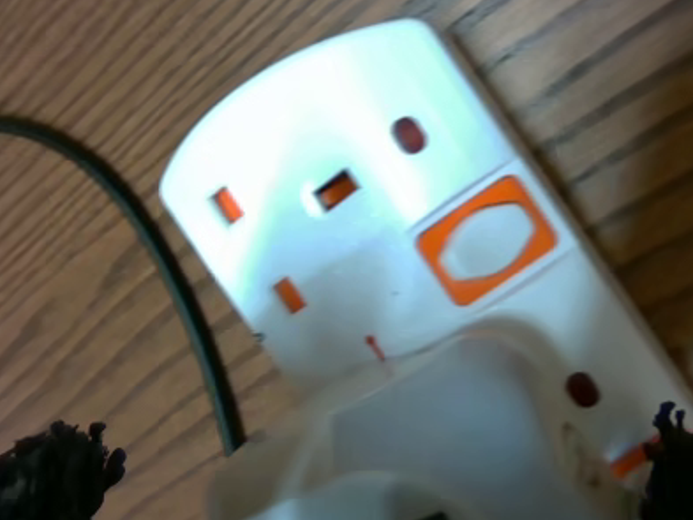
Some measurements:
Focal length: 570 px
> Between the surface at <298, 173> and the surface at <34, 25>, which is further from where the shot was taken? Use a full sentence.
In this photo, of the surface at <34, 25> and the surface at <298, 173>, the more distant one is the surface at <34, 25>.
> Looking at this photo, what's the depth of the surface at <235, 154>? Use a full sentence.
The distance from the camera to the surface at <235, 154> is 0.11 m.
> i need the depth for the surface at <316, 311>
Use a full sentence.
Along the camera's viewing axis, the surface at <316, 311> is 0.11 m out.
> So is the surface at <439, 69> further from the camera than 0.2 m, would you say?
no
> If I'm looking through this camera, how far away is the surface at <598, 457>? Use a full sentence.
From where the picture was taken, the surface at <598, 457> is about 0.09 m away.
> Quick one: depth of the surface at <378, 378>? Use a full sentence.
The estimated depth of the surface at <378, 378> from the camera is 0.10 m.
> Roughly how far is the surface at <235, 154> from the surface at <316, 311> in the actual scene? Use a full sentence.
As the crow flies, the surface at <235, 154> to the surface at <316, 311> is 0.03 m.
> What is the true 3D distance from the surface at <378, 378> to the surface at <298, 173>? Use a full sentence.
The direct distance between the surface at <378, 378> and the surface at <298, 173> works out to 0.04 m.
